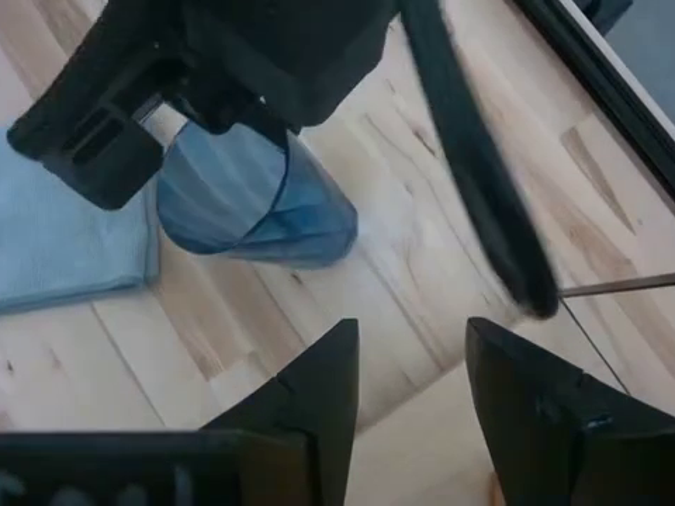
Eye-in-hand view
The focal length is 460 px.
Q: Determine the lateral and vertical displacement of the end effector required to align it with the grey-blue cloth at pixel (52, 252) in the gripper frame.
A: left: 10.2 inches, down: 2.6 inches
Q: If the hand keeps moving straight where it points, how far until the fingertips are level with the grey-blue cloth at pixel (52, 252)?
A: approximately 9.3 inches
